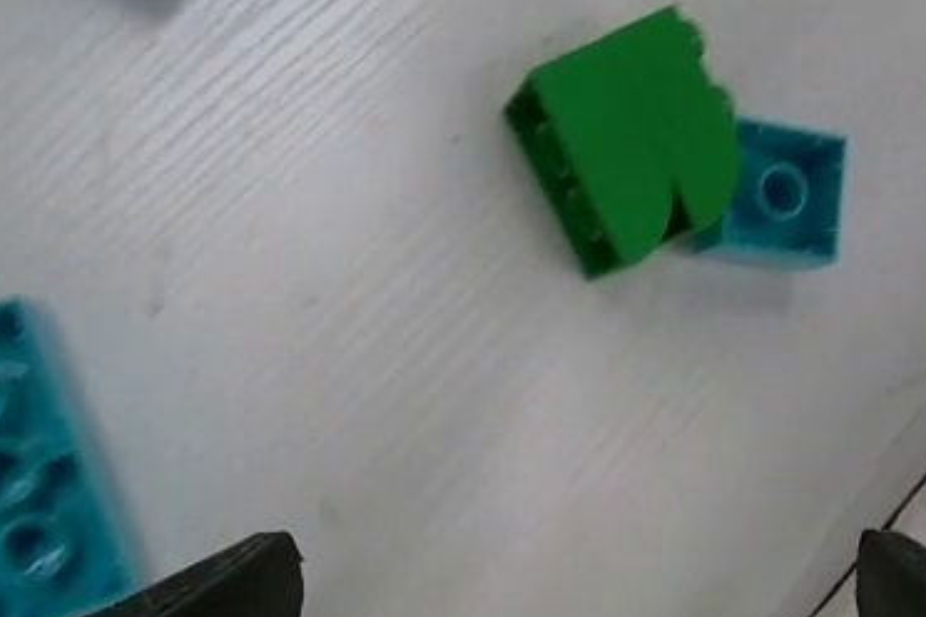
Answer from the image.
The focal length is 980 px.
Prompt: If the green brick near [628, 135] and the small teal brick near [782, 192] exchange spots in this image, where does the green brick near [628, 135] sit relative to the small teal brick near [782, 192], left or right?
Response: Right

Prompt: If someone blew on the green brick near [628, 135] from the side facing the middle of the photo, which way would it drift in the image, right or left?
Response: Right

Prompt: Turned upside down by a half turn, would the image show the small teal brick near [782, 192] in its left half?
Response: Yes

